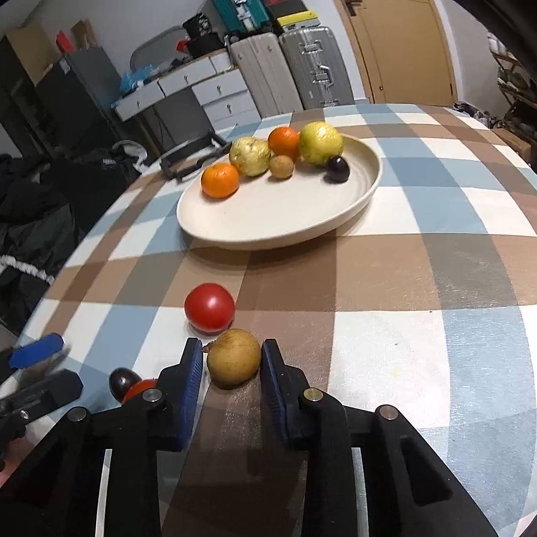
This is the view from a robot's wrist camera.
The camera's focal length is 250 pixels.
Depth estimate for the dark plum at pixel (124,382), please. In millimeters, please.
~138mm.
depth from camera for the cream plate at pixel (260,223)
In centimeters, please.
~21.3cm.
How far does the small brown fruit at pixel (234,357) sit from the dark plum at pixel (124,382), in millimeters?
~75mm.
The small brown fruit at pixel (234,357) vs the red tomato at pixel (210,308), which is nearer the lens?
The small brown fruit.
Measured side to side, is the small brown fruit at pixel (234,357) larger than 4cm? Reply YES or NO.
NO.
